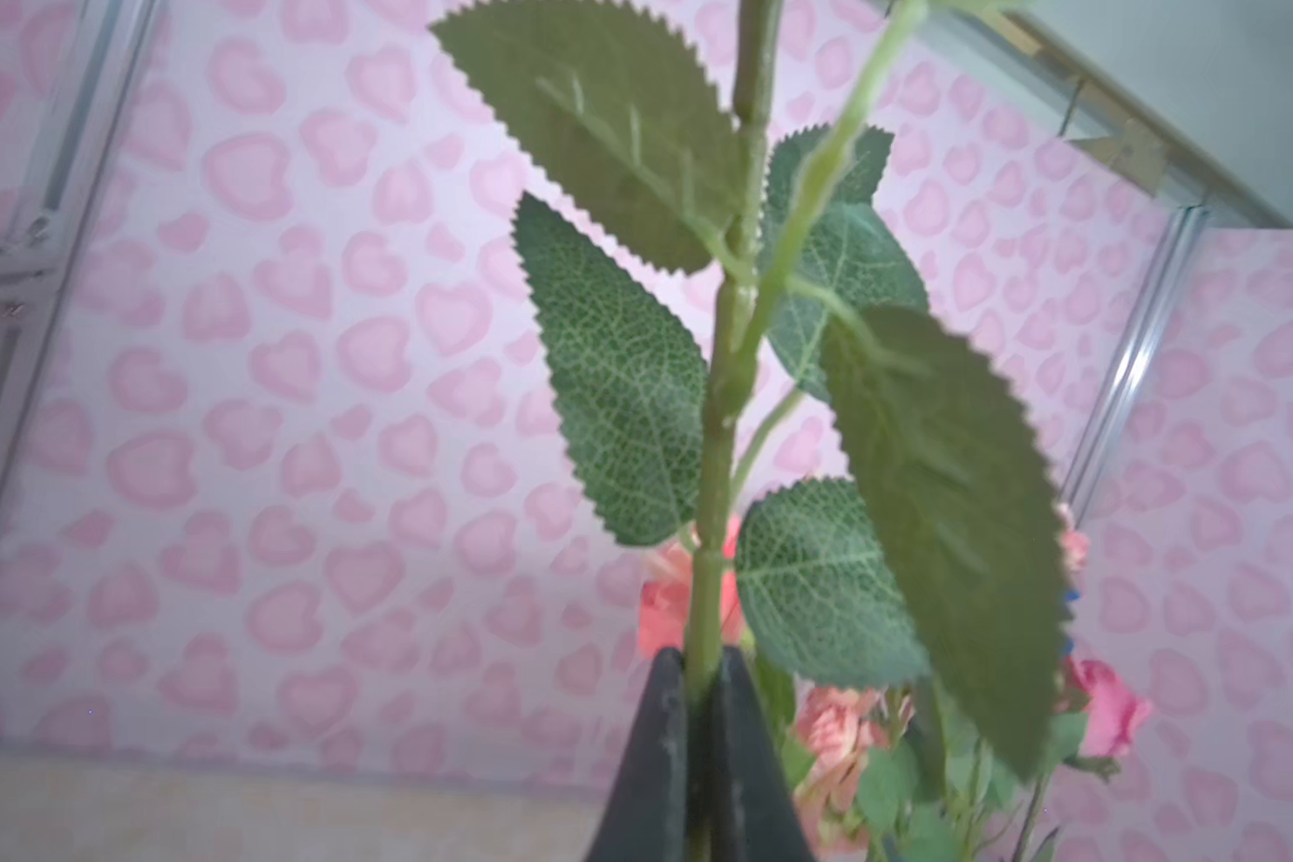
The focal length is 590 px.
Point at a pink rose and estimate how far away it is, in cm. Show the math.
Pixel: (1120, 710)
Edges: (1086, 709), (1149, 702)
Size in pixels = √((1149 - 1086)² + (709 - 702)²) = 63 px
True size ≈ 3.7 cm
Distance from the camera = focal length × true size / size in pixels = 590 × 3.7 / 63 = 34.7 cm
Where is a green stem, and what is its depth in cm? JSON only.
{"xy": [911, 13], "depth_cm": 6.2}
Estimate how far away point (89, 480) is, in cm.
51.7
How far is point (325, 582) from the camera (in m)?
0.592
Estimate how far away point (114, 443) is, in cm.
51.9
